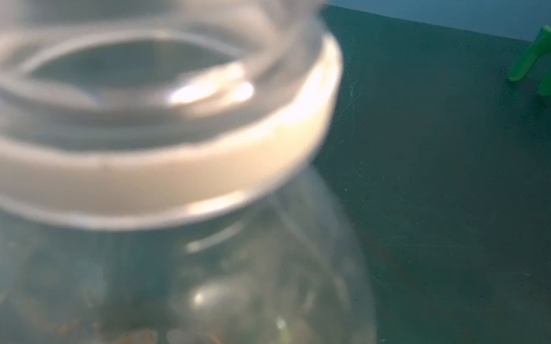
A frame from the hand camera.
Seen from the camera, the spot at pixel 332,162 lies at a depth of 271 mm.
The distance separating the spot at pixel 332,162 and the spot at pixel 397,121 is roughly 72 mm.
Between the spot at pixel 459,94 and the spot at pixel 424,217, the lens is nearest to the spot at pixel 424,217.
